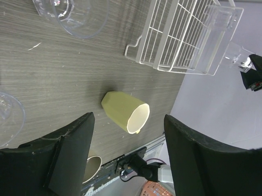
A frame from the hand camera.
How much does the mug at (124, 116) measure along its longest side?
About 129 mm.

